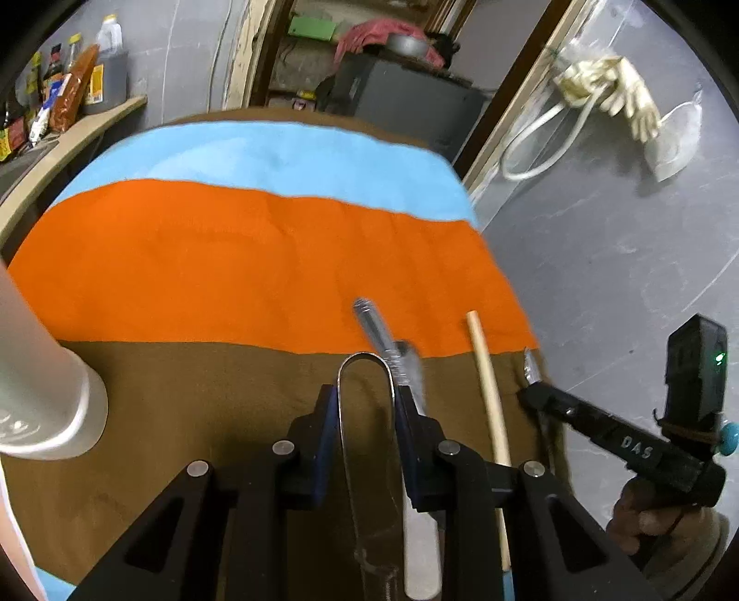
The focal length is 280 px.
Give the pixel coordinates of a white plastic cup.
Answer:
(41,392)

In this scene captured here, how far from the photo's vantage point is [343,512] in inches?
4.61

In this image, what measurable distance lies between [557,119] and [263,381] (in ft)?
2.965

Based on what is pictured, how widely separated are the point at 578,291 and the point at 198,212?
0.765 metres

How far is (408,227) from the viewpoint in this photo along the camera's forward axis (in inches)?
10.29

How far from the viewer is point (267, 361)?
149 mm

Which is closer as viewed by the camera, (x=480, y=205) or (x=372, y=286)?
(x=372, y=286)

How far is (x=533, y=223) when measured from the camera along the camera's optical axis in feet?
2.274

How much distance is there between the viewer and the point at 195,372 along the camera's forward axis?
132 mm

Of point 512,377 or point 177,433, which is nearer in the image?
point 177,433

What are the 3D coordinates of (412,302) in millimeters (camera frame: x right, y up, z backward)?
(36, 15, -212)

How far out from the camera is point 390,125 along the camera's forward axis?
87.9 centimetres

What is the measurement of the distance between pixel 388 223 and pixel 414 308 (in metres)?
0.093

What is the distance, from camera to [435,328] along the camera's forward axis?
20.7 cm

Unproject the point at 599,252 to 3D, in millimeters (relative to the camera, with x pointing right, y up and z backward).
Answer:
(563, 168, -496)

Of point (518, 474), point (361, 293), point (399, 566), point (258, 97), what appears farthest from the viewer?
point (258, 97)

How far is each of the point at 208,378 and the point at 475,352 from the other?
6.94 inches

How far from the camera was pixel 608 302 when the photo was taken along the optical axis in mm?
479
